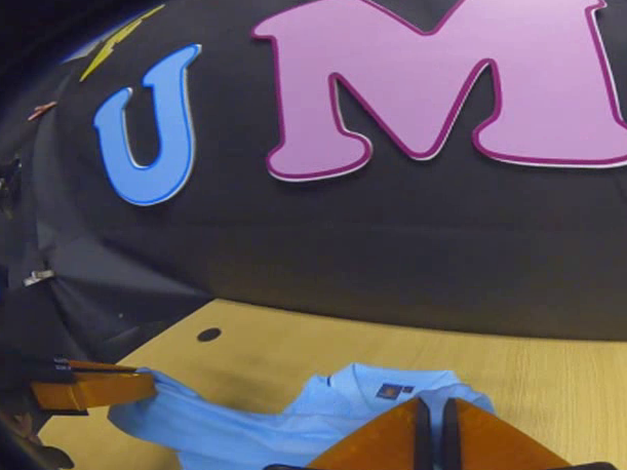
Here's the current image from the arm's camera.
Looking through the camera, the spot at pixel (452, 308) is about 0.381 metres away.
The depth of the spot at pixel (305, 305) is 0.550 metres.
Between the spot at pixel (401, 349) and the spot at pixel (567, 221), the lens is nearest to the spot at pixel (567, 221).
The spot at pixel (624, 103) appears at a camera distance of 0.131 metres.
When the spot at pixel (445, 282) and the spot at pixel (407, 442) are compared by distance to the camera, the closer is the spot at pixel (407, 442).
